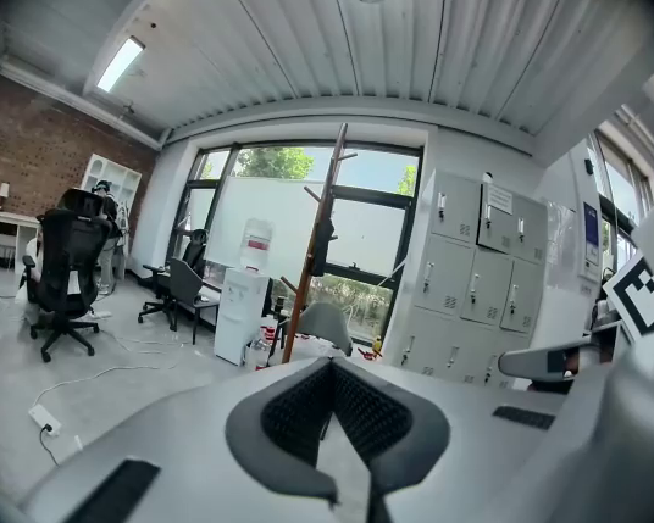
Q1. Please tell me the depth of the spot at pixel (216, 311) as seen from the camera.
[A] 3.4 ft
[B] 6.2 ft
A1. B

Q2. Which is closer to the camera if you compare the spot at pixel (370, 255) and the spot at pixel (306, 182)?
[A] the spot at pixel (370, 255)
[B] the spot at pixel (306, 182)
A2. A

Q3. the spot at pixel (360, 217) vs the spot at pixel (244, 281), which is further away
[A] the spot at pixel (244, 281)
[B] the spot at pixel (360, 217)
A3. B

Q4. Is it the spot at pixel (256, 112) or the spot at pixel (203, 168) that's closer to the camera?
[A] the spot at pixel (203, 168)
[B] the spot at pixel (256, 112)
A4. B

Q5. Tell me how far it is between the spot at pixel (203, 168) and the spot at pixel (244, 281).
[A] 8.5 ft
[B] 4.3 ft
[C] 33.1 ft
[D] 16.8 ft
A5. A

